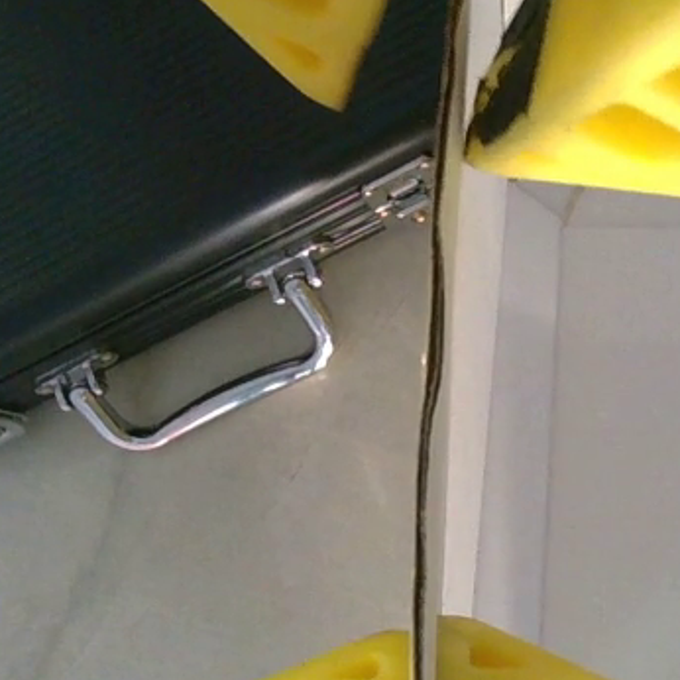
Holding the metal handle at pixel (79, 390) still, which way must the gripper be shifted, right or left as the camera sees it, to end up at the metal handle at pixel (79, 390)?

left

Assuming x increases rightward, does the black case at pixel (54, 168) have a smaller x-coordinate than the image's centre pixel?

yes

